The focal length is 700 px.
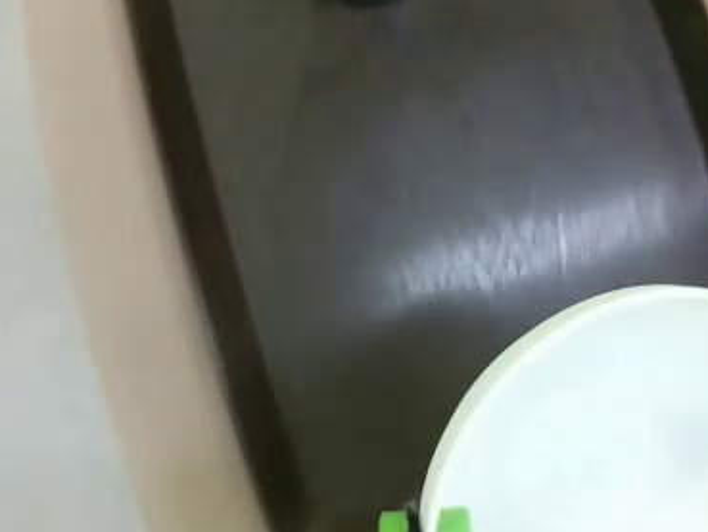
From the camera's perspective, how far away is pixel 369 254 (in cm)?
33.9

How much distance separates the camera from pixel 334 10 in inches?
13.38

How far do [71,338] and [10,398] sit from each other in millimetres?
48

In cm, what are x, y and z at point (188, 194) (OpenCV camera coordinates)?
(-8.1, -3.5, 33.5)

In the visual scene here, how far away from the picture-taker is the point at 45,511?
333 mm

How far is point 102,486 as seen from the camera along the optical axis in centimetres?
33.7

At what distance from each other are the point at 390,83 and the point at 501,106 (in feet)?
0.188

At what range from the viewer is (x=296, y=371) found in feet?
1.108

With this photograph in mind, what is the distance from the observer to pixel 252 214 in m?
0.338

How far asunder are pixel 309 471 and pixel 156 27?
238 millimetres

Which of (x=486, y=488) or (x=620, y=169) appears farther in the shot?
(x=620, y=169)

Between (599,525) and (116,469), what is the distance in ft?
0.862

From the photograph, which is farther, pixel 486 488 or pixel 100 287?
pixel 100 287

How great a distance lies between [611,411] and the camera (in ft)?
0.495

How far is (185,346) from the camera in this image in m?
0.340

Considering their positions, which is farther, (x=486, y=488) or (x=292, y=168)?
(x=292, y=168)

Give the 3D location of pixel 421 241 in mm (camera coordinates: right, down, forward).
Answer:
(33, -12, 339)

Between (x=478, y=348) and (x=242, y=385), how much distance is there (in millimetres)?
118

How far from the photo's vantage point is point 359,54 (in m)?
0.340

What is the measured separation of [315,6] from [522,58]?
109 mm

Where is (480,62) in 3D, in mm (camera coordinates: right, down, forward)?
(64, -104, 341)
